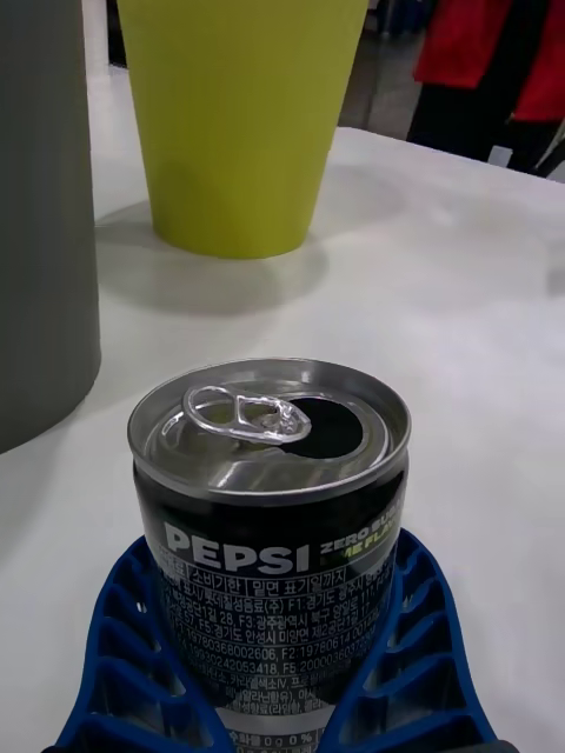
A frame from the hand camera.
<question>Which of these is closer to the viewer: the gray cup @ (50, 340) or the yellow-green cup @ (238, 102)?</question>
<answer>The gray cup.</answer>
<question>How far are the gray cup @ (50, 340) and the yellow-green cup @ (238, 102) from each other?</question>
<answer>Around 0.220 m.</answer>
